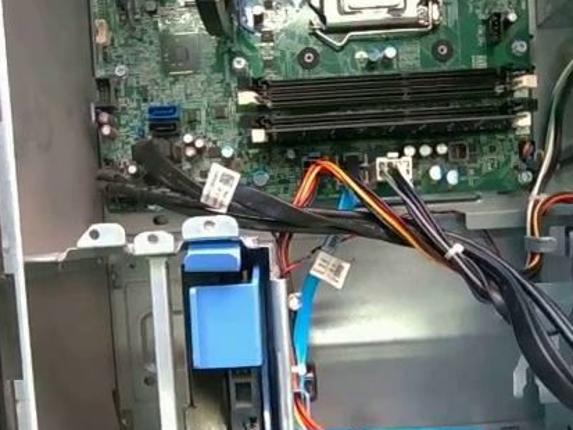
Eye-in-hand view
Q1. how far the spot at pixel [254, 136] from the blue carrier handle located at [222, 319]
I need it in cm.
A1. Around 14.3 cm, point to point.

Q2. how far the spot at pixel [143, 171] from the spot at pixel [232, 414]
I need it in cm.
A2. Around 17.0 cm, point to point.

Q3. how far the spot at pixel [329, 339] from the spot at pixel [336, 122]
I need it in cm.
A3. Around 12.7 cm, point to point.

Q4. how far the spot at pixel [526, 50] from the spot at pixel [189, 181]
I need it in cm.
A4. Around 20.6 cm, point to point.

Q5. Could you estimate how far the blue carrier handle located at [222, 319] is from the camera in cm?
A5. I'd estimate 17.0 cm.

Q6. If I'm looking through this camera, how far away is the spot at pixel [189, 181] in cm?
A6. Its depth is about 24.9 cm.

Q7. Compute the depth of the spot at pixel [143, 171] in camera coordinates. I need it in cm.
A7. It's roughly 30.6 cm from the lens.

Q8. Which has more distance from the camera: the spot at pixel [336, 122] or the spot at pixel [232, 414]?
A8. The spot at pixel [336, 122] is the farther one.

